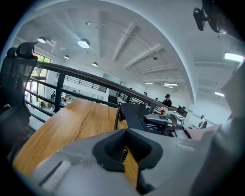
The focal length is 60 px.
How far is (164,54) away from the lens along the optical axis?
84.76 inches

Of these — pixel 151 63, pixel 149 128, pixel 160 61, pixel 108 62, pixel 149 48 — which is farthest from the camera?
pixel 108 62

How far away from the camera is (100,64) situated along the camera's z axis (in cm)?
491.2

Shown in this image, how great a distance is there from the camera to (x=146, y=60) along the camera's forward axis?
11.394 ft

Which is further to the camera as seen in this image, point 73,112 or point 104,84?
point 104,84

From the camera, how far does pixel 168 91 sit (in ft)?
15.248

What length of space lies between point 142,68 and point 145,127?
5582 millimetres

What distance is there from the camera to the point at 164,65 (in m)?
2.409

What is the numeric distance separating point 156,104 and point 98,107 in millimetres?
876

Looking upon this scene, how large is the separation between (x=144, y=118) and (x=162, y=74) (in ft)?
17.110

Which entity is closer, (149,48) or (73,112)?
(73,112)

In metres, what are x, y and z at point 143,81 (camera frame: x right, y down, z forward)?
(2.390, -2.111, 6.428)

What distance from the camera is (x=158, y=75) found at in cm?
438.9

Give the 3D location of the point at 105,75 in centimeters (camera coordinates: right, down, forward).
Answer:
(-202.3, -261.0, 593.9)

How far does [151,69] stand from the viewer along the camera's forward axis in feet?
13.328

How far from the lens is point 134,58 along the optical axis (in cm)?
395.0

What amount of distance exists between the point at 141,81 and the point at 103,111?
22.208 feet

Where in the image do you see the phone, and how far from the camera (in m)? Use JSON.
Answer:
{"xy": [134, 113], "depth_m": 0.221}
